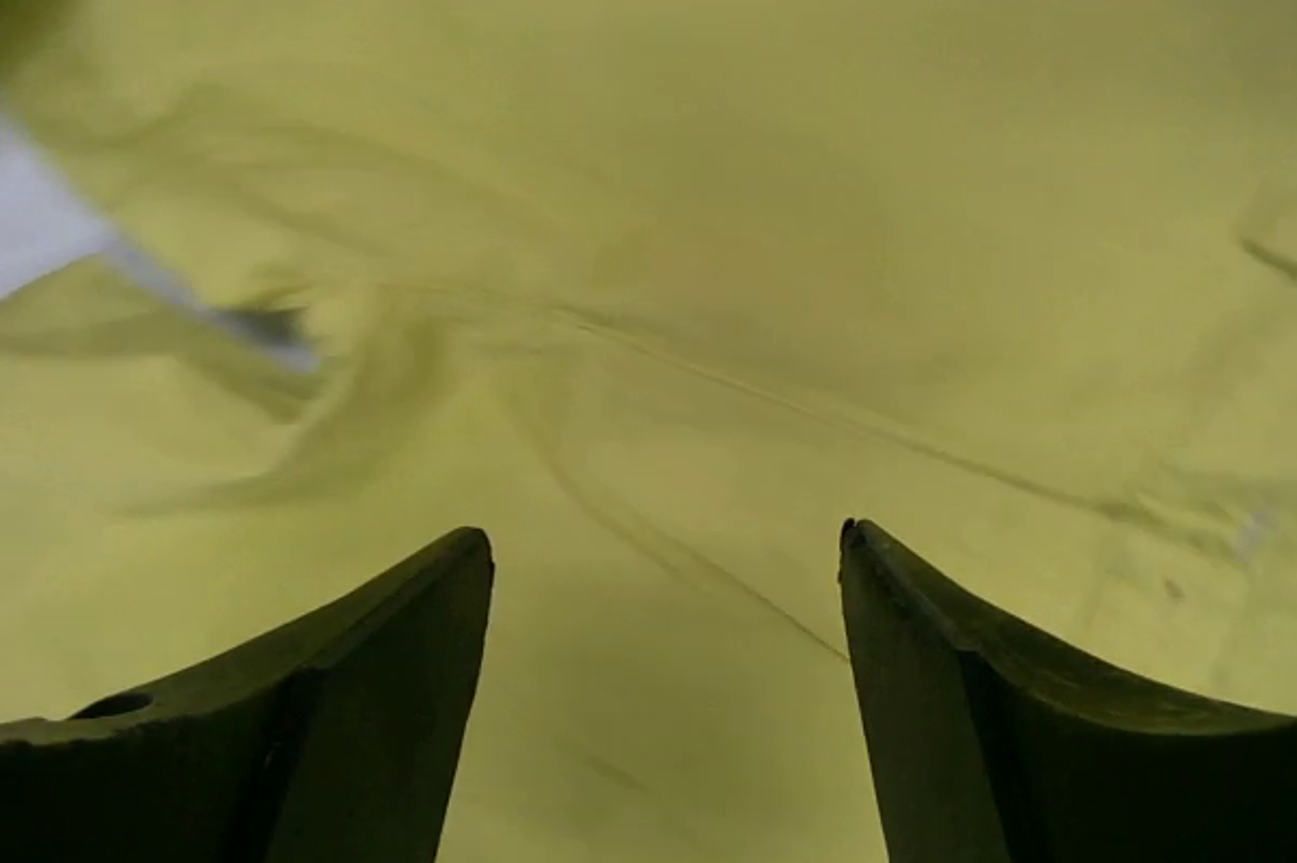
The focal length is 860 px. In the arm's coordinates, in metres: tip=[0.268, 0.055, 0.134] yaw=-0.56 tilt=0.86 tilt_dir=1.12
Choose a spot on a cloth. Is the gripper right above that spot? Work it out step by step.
Cloth: pixel (683, 240)
Going straight down, the gripper lands at: (726, 487)
Gap right in the picture ~ -0.011 m
Gap up in the picture ~ 0.072 m
Picture right, in the arm's axes = (cos(yaw), sin(yaw)) = (cos(-0.56), sin(-0.56)) = (0.847, -0.531)
Picture up, in the arm's axes = (-sin(yaw), cos(yaw)) = (0.531, 0.847)
Move = gap right * picture right + gap up * picture up = -0.011 * (0.847, -0.531) + 0.072 * (0.531, 0.847) = (0.029, 0.067) m
Goal = tip + move = (0.268, 0.055) + (0.029, 0.067) = (0.297, 0.122) m
Length of the move = sqrt(0.029**2 + 0.067**2) = 0.073 m
Lined up (within 0.02 m)? 0.073 >= 0.02, so no
